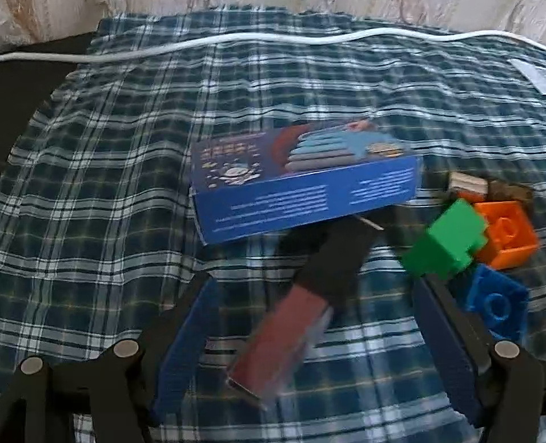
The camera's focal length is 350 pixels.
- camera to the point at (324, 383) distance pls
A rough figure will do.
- approximately 13 cm
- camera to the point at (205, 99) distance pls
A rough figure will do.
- approximately 24 cm
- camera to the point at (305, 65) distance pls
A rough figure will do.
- approximately 27 cm
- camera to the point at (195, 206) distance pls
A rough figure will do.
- approximately 13 cm
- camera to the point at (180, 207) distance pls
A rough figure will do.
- approximately 17 cm
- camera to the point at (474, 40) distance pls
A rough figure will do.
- approximately 34 cm
